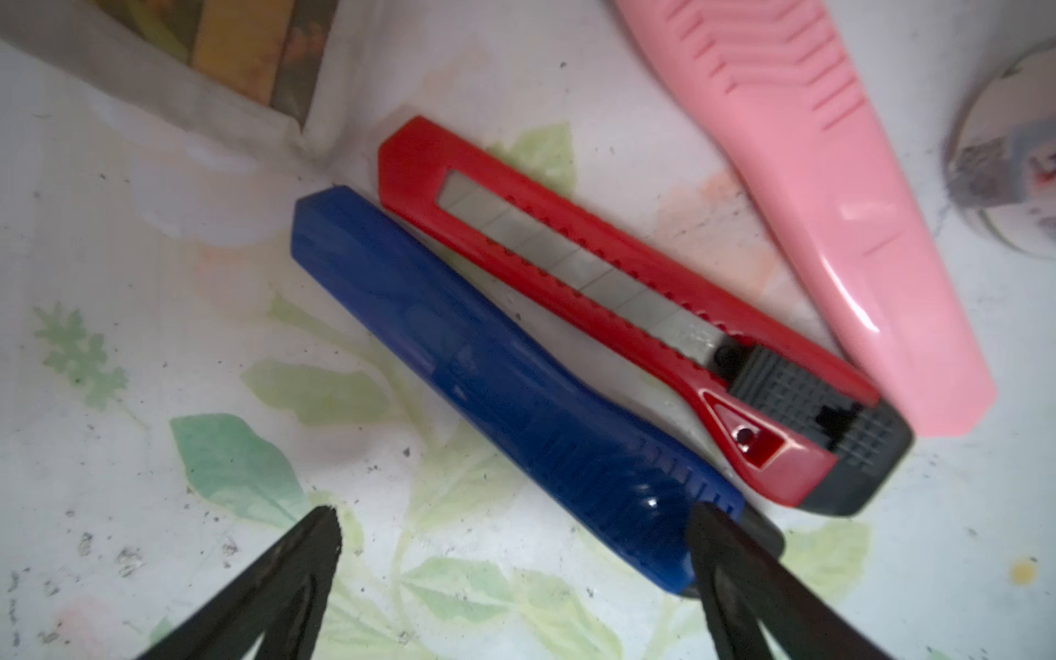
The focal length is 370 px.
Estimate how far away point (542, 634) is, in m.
0.12
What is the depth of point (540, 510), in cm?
11.6
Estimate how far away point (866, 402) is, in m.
0.09
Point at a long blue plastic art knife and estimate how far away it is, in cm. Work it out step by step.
Location: (625, 477)
Opposite edges: (295, 215), (686, 527)
Size in the image = √((686 − 295)² + (527 − 215)²) = 500 px
True size ≈ 12.6 cm
Depth = focal length × true size / size in the image = 370 × 12.6 / 500 = 9.3 cm
